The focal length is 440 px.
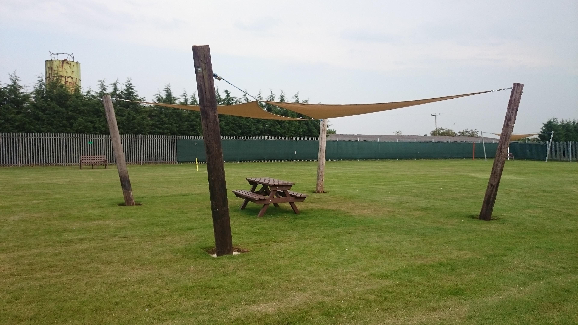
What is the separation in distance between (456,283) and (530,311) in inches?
28.6

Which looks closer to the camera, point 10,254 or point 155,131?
point 10,254

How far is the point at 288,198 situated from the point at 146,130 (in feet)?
71.6

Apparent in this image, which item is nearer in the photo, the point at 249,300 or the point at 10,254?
the point at 249,300

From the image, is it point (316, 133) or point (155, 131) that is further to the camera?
point (316, 133)

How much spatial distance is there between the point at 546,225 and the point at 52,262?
684 cm

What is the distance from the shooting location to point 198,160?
28.1 metres

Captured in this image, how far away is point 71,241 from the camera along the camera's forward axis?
5629 mm

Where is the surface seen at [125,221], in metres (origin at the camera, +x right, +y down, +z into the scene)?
(-2.61, 0.94, 7.00)

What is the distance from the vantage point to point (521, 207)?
8.65 metres

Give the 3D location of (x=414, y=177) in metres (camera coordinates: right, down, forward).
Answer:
(4.55, 0.56, 15.95)

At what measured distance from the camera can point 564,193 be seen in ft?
35.7

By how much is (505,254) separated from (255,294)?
10.2 feet

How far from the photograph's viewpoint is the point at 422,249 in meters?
5.28

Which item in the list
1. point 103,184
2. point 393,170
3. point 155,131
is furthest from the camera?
point 155,131

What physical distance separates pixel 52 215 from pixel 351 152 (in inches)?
1113

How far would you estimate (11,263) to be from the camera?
462cm

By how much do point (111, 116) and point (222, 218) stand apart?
4843mm

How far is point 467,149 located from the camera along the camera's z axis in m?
40.2

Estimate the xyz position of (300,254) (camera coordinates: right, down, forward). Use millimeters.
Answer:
(129, 1052, 5043)

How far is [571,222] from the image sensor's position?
7.05 m

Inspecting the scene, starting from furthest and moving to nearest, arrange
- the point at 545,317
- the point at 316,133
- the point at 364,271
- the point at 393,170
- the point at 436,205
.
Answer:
the point at 316,133, the point at 393,170, the point at 436,205, the point at 364,271, the point at 545,317

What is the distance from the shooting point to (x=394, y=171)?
20047 millimetres
